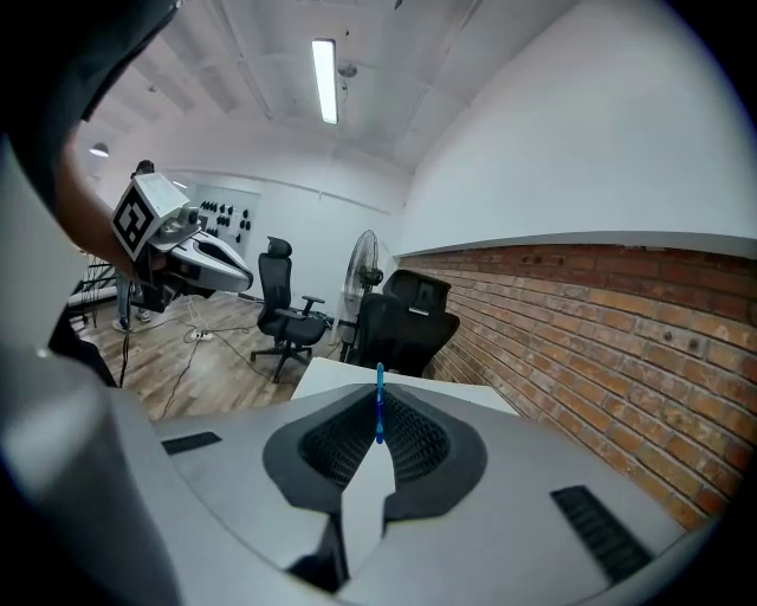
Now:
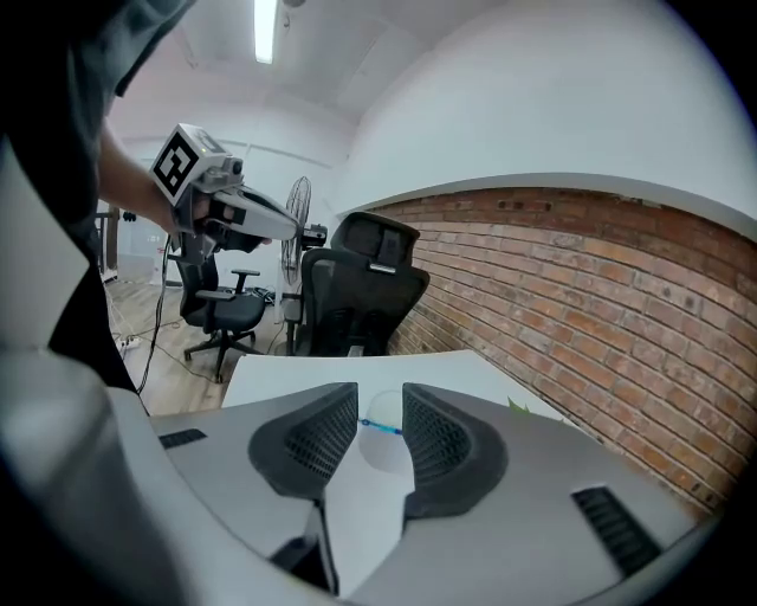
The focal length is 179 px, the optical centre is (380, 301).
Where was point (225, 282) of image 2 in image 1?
[295, 304]
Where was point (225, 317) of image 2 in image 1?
[293, 332]
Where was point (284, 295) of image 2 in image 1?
[340, 322]
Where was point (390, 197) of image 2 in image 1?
[438, 247]
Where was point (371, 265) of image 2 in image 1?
[410, 308]
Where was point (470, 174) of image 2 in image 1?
[496, 234]
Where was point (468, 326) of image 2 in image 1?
[491, 365]
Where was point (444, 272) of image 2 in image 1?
[475, 317]
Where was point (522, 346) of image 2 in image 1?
[531, 386]
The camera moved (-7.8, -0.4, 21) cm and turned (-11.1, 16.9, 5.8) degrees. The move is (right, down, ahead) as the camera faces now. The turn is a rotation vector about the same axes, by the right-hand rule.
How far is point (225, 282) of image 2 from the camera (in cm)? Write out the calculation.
In image 1: (295, 304)
Lens distortion: too large to triangulate
Estimated depth ≈ 200.9 cm
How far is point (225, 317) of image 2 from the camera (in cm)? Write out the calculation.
In image 1: (293, 332)
Lens distortion: too large to triangulate
Estimated depth ≈ 91.8 cm
